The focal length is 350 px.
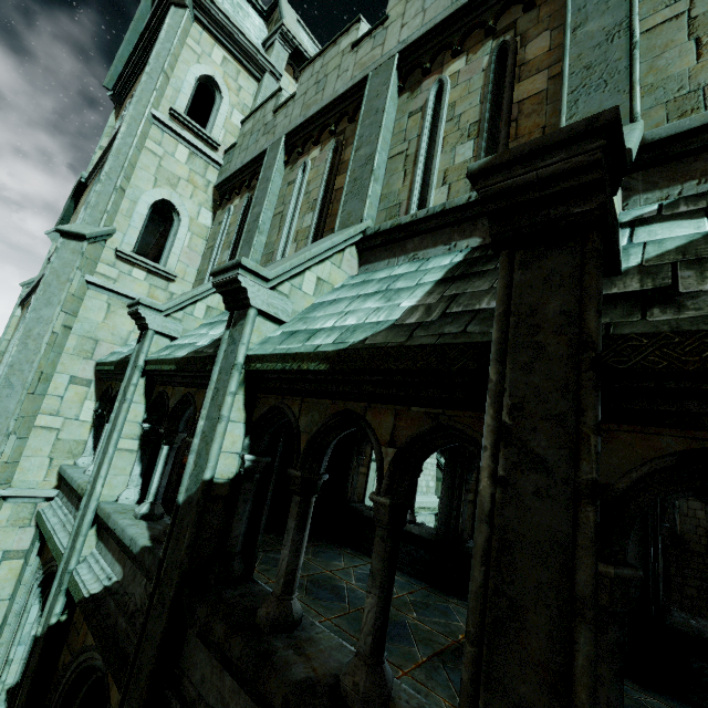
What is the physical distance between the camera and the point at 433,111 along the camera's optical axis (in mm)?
5426

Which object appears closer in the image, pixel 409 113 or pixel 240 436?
pixel 240 436

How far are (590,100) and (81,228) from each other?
957 centimetres

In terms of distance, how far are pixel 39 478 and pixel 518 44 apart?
1153 cm

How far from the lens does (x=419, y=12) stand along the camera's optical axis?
606 centimetres

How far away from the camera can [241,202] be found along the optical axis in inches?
369

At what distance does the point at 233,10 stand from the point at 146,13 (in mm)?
4220

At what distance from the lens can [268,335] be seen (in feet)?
13.5

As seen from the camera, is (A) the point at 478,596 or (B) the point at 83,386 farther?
(B) the point at 83,386

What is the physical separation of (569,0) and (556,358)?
190 inches

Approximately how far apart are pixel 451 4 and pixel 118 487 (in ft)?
30.2

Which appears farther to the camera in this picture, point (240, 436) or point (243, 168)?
point (243, 168)

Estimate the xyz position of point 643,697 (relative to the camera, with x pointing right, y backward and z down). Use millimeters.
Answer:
(3866, -4730, 4590)

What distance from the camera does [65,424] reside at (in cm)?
793

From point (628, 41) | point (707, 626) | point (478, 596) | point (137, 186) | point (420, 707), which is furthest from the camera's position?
point (137, 186)

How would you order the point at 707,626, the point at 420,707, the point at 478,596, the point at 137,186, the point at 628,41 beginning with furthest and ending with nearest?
1. the point at 137,186
2. the point at 707,626
3. the point at 628,41
4. the point at 420,707
5. the point at 478,596

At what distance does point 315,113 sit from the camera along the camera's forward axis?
750 cm

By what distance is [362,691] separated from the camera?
2.23 metres

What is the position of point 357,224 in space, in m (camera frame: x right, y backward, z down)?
(0.06, -5.36, -1.97)

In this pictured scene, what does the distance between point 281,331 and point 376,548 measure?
2440mm

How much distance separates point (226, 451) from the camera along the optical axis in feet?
12.2

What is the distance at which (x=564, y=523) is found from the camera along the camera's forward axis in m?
1.54

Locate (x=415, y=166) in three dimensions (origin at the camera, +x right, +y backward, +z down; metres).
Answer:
(0.90, -5.20, -2.75)
